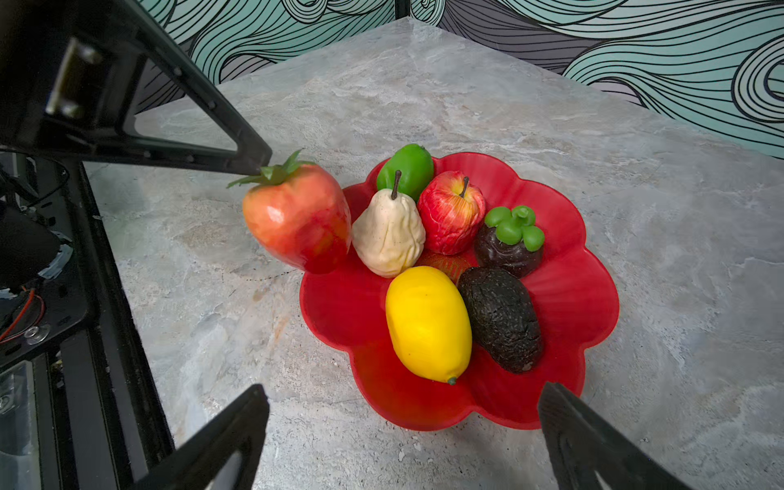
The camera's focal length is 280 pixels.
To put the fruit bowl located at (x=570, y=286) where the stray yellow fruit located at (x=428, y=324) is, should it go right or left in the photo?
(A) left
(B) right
A
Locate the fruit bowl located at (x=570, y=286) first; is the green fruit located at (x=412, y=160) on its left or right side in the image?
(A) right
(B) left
B
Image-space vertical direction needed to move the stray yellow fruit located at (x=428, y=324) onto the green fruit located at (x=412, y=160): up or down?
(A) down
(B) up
B
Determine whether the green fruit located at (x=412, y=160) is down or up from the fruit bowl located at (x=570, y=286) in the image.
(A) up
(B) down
A
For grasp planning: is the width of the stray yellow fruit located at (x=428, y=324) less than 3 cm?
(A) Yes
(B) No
B
